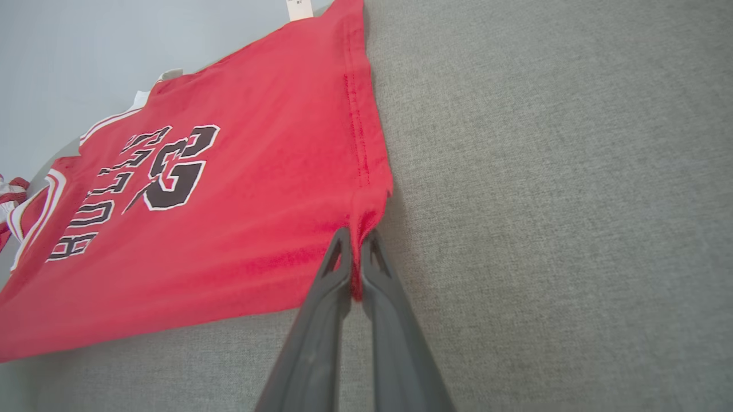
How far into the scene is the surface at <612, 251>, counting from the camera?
4.2 inches
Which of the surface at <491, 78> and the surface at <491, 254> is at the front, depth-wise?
the surface at <491, 254>
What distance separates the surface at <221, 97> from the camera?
9.9 inches
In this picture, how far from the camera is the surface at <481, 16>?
7.4 inches
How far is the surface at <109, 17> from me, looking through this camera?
17.6 inches
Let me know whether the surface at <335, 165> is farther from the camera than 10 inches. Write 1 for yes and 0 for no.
0
